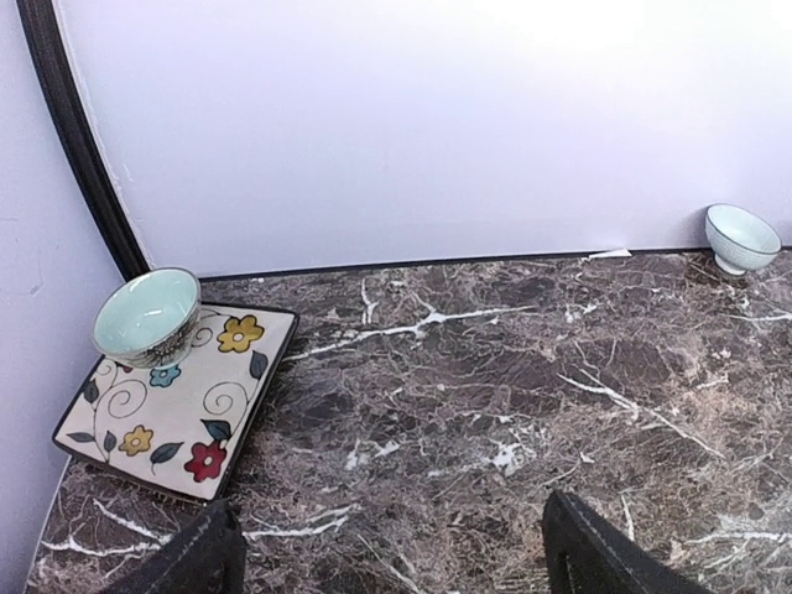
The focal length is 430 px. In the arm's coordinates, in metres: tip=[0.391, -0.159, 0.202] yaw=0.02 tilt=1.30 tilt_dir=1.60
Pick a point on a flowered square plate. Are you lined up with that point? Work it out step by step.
Flowered square plate: at (173, 402)
Going straight down, the gripper lands: below the picture
Offset right in the picture: about -0.210 m
Offset up in the picture: about 0.173 m
Picture right, in the arm's axes = (cos(yaw), sin(yaw)) = (cos(0.02), sin(0.02)) = (1.000, 0.020)
Picture up, in the arm's axes = (-sin(yaw), cos(yaw)) = (-0.020, 1.000)
Move = offset right * picture right + offset up * picture up = -0.210 * (1.000, 0.020) + 0.173 * (-0.020, 1.000) = (-0.213, 0.169) m
Target = tip + move = (0.391, -0.159) + (-0.213, 0.169) = (0.178, 0.010) m
Length of the move = sqrt((-0.213)^2 + 0.169^2) = 0.272 m
Lined up (within 0.02 m)? 0.272 >= 0.02, so no
